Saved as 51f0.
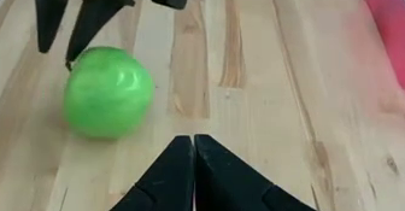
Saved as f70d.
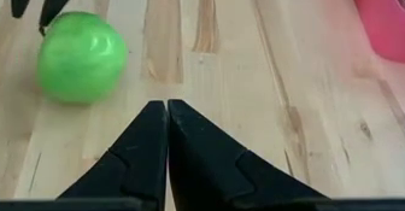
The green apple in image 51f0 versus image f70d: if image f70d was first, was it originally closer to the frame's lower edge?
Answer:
No.
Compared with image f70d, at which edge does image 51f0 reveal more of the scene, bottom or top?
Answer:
Top.
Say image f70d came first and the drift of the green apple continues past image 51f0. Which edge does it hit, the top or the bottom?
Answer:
The bottom.
